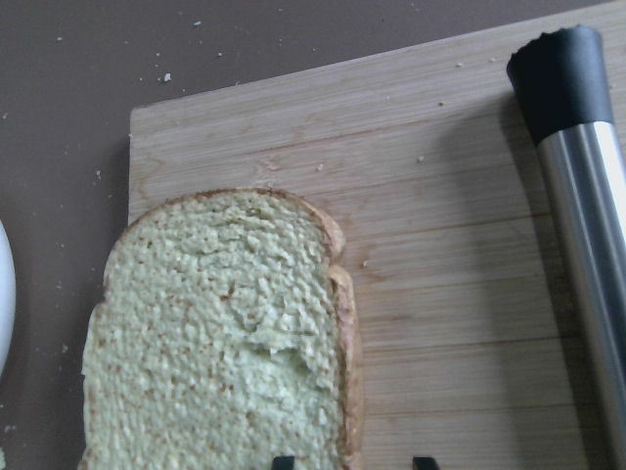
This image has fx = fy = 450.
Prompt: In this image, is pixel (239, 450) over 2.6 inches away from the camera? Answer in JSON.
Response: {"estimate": true}

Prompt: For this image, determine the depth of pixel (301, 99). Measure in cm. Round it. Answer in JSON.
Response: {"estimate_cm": 21}

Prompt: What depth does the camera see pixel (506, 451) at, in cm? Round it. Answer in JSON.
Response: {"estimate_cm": 16}

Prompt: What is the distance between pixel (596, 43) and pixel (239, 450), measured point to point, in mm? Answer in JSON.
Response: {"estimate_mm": 192}

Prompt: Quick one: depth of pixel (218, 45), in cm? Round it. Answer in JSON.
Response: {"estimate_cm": 25}

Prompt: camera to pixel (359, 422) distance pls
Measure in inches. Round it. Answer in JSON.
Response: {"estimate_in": 7}

